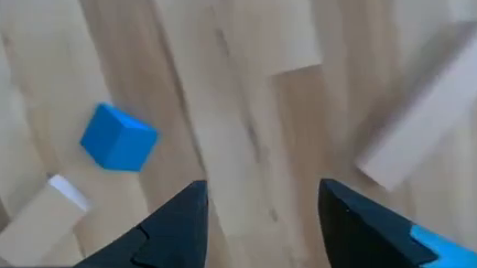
Sweeping across the image from its right edge, which of the plain tan block located at (46,220) or the small blue cube located at (120,138) would the gripper draw level with first?
=> the small blue cube
Which edge should a side-to-side scan start from, left or right, if the small blue cube located at (120,138) is meant to come after the plain tan block located at (46,220)?
=> left
Reading the image line by line, starting at the top like a page of text, which of the small blue cube located at (120,138) or the plain tan block located at (46,220) comes later?
=> the plain tan block
